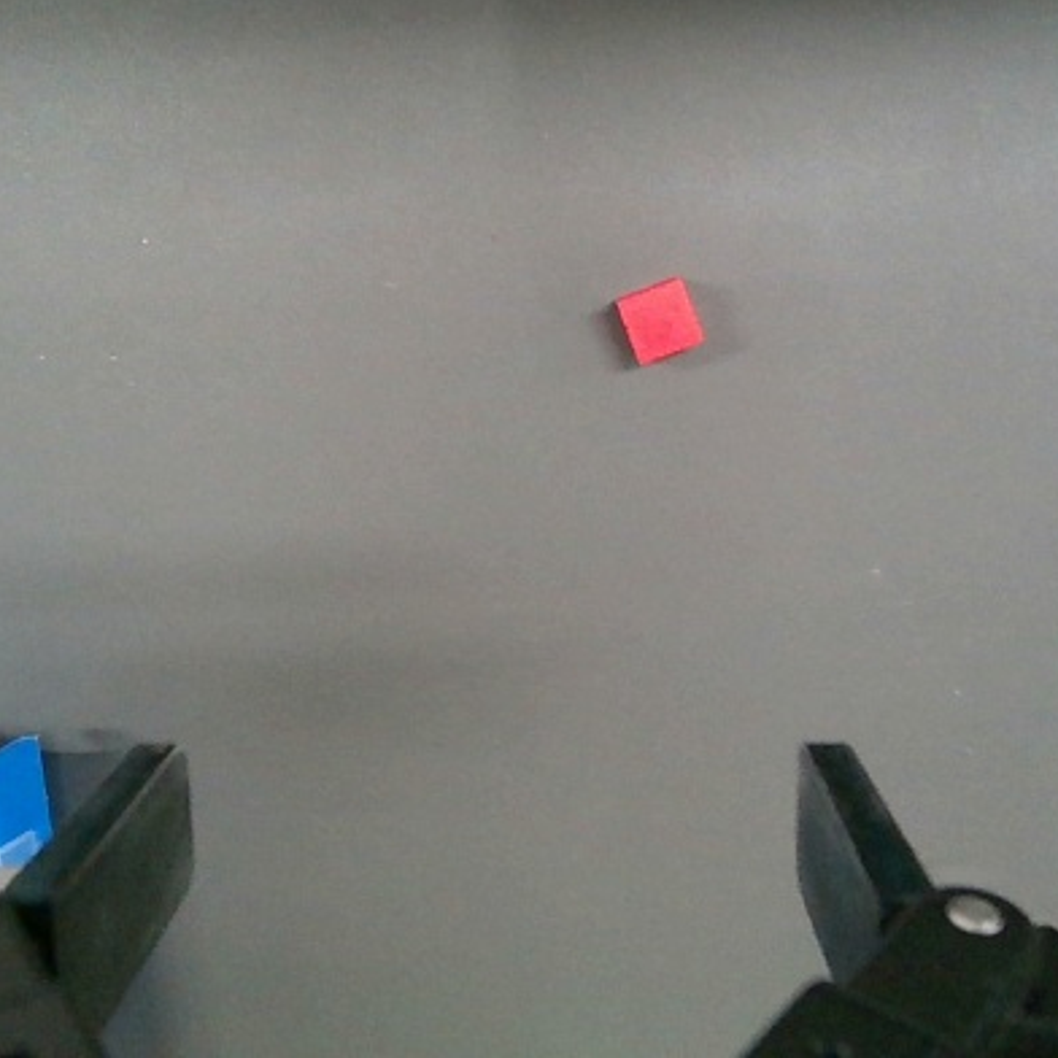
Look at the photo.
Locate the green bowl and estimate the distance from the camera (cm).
Not in frame.
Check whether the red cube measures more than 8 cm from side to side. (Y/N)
N.
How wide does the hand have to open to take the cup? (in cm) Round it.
Cup not visible.
